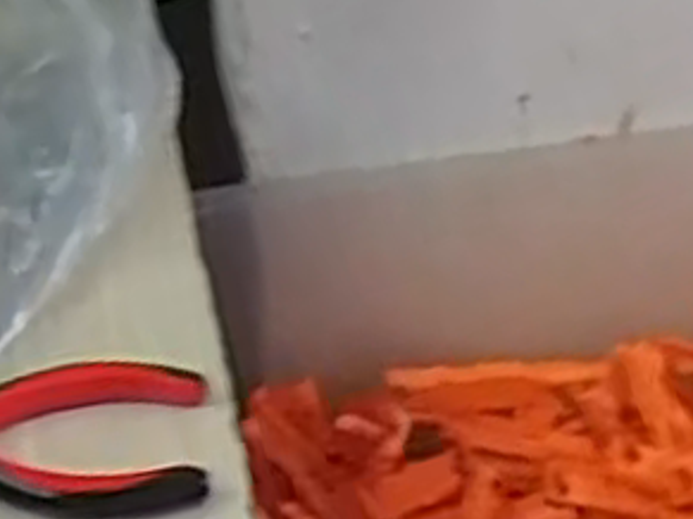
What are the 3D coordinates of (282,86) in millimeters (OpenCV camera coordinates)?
(-29, -78, 713)

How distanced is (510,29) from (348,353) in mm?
177

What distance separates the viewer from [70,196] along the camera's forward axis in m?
0.571

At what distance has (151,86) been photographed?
23.58 inches

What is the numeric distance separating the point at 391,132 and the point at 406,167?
0.067ft

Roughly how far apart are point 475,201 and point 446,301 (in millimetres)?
54

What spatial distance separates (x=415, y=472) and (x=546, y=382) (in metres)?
0.085

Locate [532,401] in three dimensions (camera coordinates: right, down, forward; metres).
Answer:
(0.094, 0.072, 0.814)

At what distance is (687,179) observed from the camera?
78.9 cm

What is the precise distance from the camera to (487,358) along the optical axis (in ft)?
2.633

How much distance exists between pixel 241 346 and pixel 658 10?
0.814 feet

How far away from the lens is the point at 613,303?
2.650ft

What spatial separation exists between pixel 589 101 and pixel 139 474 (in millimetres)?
353

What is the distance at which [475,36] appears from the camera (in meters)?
0.722

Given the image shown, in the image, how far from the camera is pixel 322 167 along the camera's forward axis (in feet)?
2.416

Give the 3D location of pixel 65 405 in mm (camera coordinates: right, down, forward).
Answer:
(-93, 49, 517)

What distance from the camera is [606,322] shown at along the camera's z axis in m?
0.812

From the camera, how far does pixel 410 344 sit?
2.585ft
